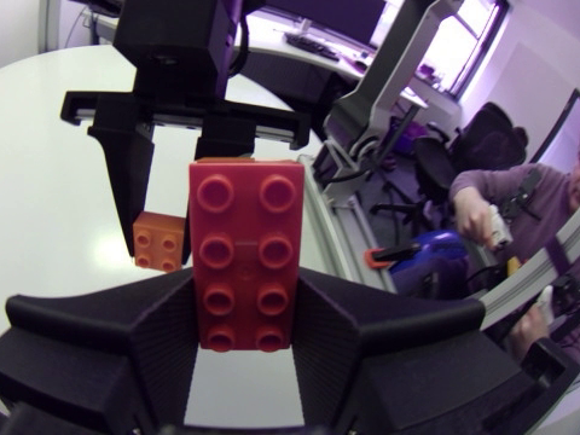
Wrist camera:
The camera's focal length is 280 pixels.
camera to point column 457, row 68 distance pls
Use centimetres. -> 251.7 centimetres
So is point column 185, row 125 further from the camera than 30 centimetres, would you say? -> No
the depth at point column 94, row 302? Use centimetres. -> 4.5 centimetres
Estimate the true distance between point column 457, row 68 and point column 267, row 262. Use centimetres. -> 367.0 centimetres
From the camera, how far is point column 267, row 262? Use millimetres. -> 78 millimetres
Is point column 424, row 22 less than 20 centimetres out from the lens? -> No
